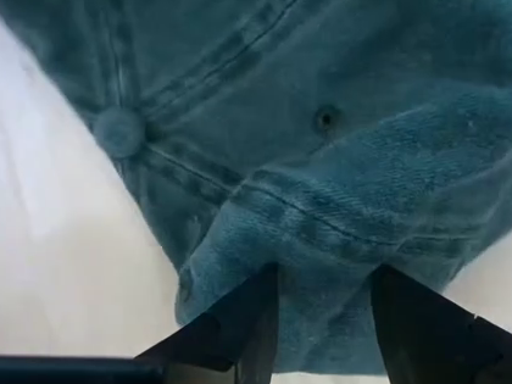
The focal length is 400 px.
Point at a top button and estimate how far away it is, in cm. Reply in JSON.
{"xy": [117, 131], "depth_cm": 13.4}
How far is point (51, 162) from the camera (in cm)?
14.7
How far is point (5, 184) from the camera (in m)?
0.149
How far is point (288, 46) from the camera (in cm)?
13.1
